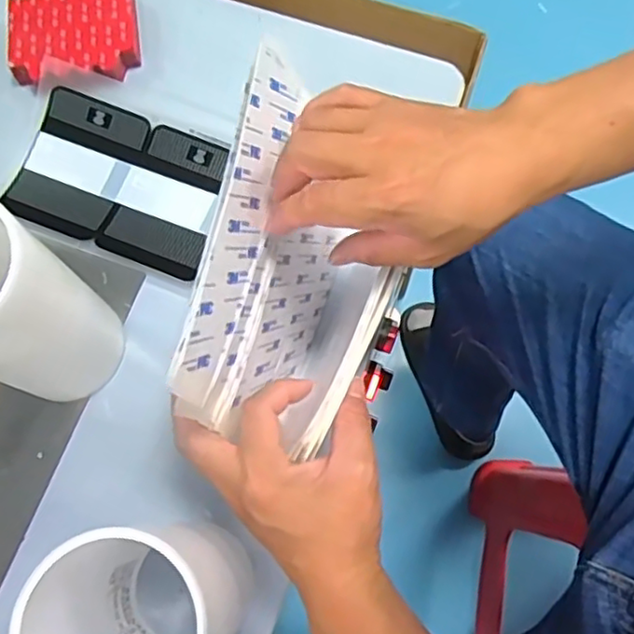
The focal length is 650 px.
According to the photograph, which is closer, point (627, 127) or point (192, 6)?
point (627, 127)

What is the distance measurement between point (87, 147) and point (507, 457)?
78.5 cm

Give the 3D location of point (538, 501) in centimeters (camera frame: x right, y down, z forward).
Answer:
(27.2, 22.6, 80.0)

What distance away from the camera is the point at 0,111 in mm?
561

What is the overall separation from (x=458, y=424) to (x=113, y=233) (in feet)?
1.901

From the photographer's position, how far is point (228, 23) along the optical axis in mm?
583

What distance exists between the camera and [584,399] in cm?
50.1

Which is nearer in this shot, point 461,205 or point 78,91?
point 461,205

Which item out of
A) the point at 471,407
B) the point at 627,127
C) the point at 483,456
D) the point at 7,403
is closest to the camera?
the point at 627,127

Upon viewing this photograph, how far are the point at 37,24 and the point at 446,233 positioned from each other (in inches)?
17.20

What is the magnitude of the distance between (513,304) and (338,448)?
0.260 metres

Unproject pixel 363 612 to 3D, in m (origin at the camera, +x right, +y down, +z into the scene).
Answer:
(0.024, 0.151, 0.331)

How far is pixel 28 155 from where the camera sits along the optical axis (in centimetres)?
54.6

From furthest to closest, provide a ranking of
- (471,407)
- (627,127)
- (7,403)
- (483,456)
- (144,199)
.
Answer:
1. (483,456)
2. (471,407)
3. (144,199)
4. (7,403)
5. (627,127)

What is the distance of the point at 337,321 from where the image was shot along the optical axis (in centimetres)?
49.9

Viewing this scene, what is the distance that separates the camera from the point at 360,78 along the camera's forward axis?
59.4 centimetres

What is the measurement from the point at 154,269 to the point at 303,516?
0.251 m

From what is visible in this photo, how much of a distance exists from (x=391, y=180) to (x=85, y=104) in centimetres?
34.2

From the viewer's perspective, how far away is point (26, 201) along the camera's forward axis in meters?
0.529

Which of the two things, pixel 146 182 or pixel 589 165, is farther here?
pixel 146 182

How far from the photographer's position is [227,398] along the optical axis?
14.18 inches

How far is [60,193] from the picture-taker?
538mm

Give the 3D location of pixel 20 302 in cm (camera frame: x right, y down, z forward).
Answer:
(-16.7, -0.8, 36.1)
